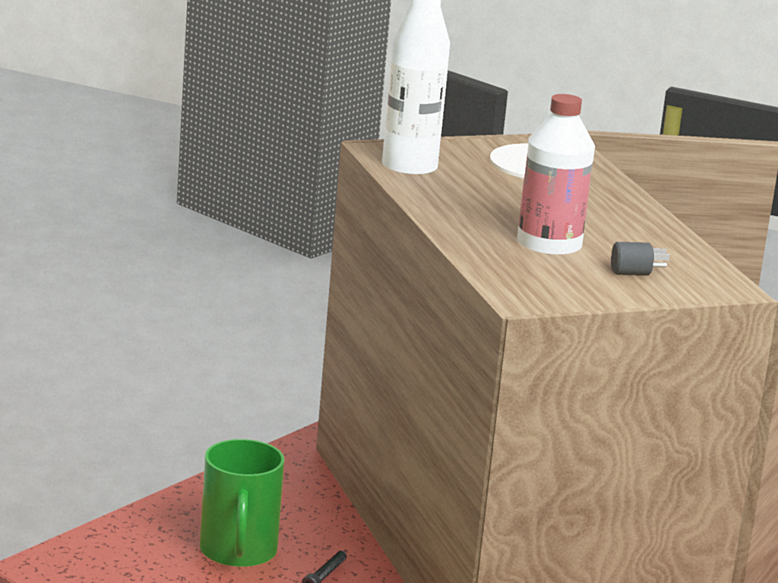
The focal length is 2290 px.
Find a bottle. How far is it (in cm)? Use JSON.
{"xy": [557, 181], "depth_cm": 222.6}
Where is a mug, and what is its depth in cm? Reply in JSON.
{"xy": [241, 502], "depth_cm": 233.6}
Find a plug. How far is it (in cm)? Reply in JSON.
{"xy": [636, 258], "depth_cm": 220.4}
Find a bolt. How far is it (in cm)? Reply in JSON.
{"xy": [325, 568], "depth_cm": 237.7}
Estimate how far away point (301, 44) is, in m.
5.218
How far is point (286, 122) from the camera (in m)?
5.310
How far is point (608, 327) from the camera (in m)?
2.136
